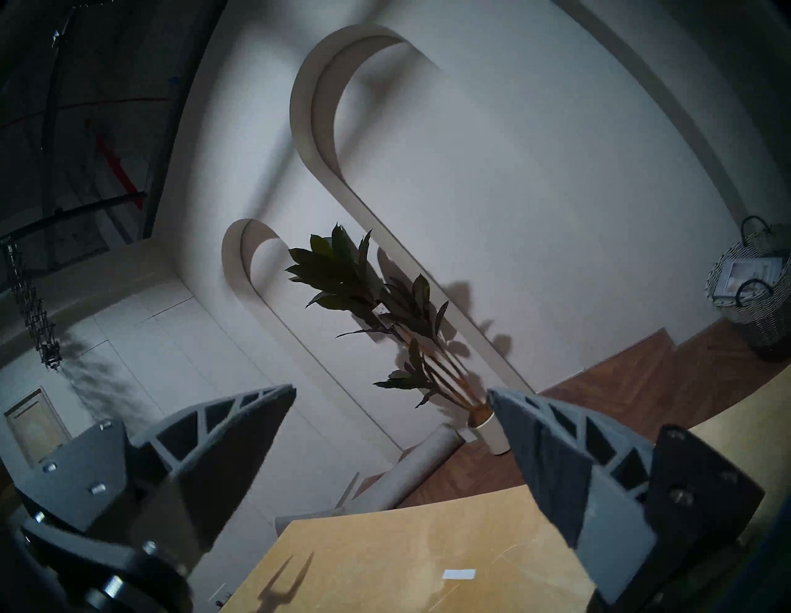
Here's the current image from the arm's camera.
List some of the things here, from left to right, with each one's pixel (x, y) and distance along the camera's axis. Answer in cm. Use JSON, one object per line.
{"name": "green potted plant", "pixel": [344, 279], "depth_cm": 149.9}
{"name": "white paper piece", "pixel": [448, 574], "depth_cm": 28.3}
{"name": "white plant pot", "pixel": [491, 432], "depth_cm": 150.0}

